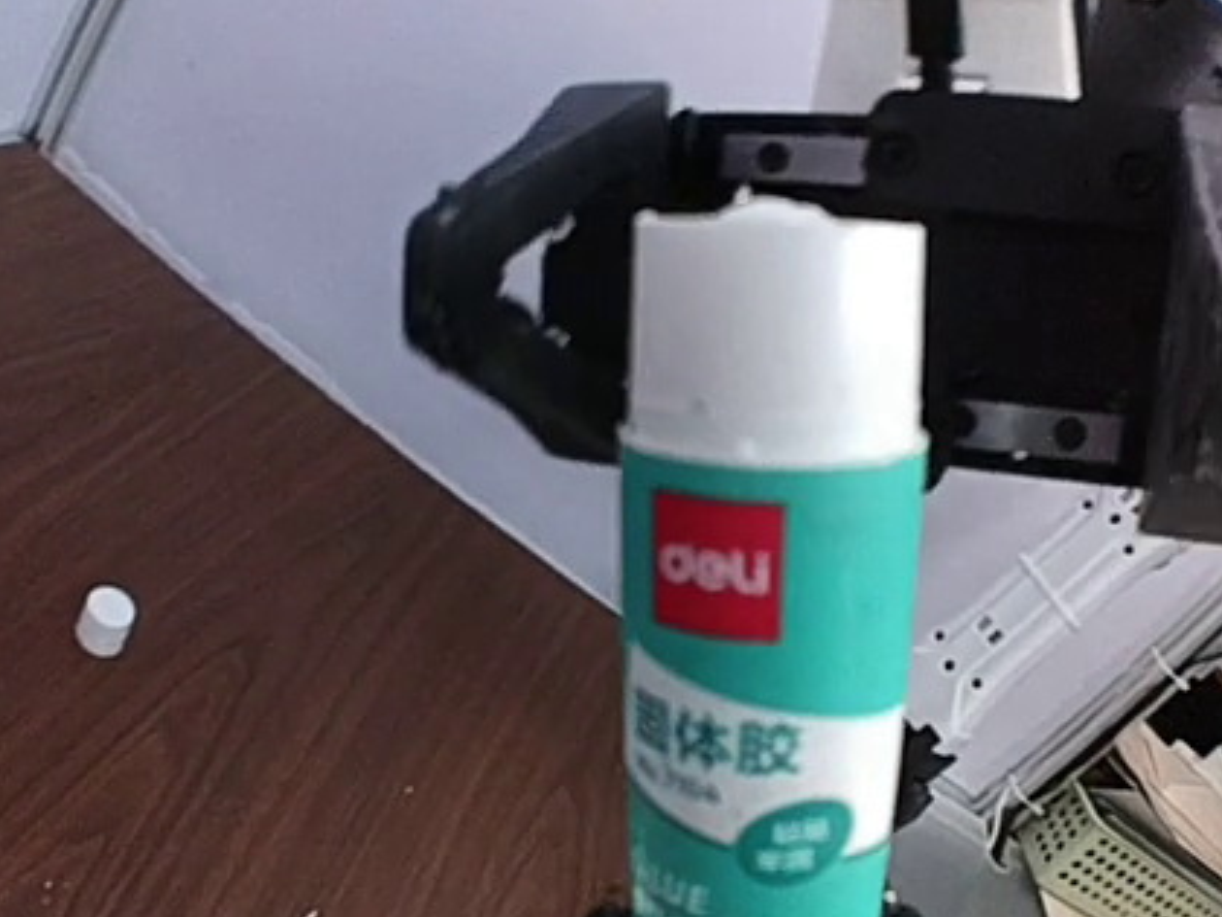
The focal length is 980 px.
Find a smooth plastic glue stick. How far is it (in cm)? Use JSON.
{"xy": [778, 312], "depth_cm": 6.2}
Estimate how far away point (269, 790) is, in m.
0.39
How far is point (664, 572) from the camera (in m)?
0.07
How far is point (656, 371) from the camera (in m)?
0.07
